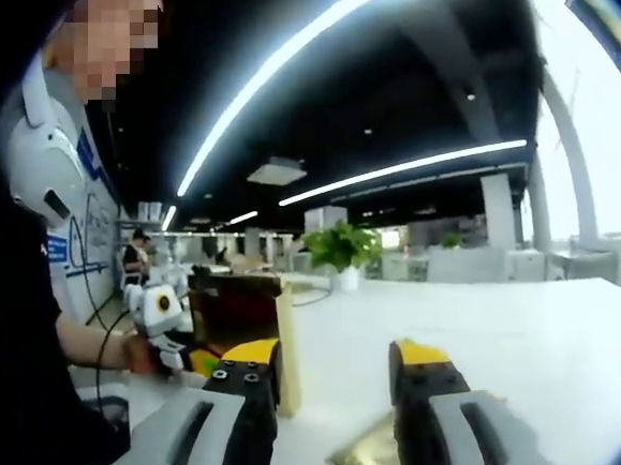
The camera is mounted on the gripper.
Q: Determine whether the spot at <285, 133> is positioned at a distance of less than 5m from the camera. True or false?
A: True
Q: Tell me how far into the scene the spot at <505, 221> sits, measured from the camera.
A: 3.74m
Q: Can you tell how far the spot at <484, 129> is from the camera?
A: 2.54m
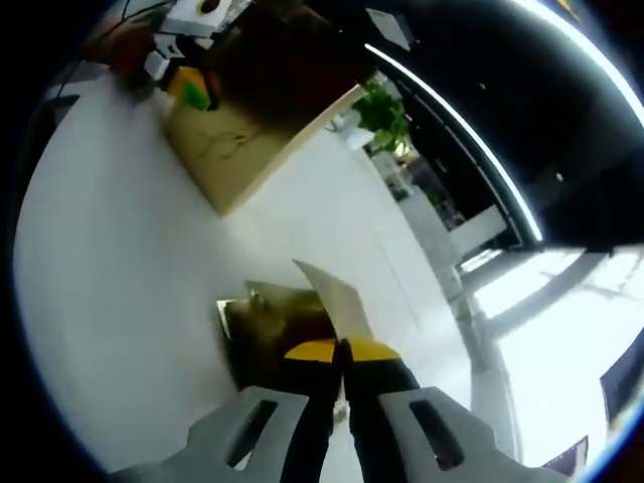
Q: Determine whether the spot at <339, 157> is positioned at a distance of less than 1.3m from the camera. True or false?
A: True
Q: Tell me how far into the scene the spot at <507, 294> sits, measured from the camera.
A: 2.41m
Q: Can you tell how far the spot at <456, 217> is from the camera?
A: 5.05m
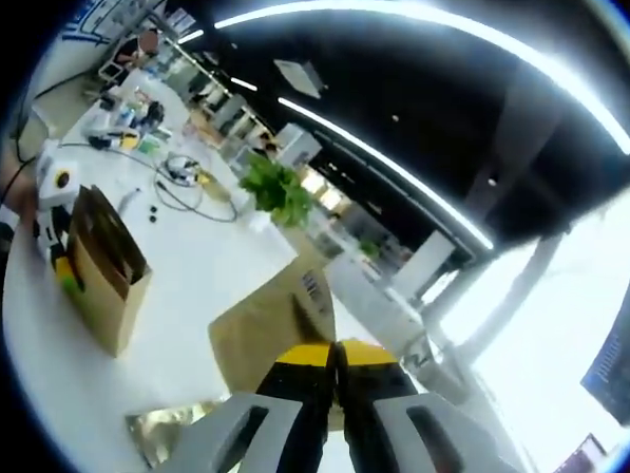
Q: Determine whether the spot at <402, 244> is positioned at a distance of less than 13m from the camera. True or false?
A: True
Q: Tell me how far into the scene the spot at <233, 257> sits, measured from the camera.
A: 0.66m
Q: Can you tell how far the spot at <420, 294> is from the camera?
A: 4.99m
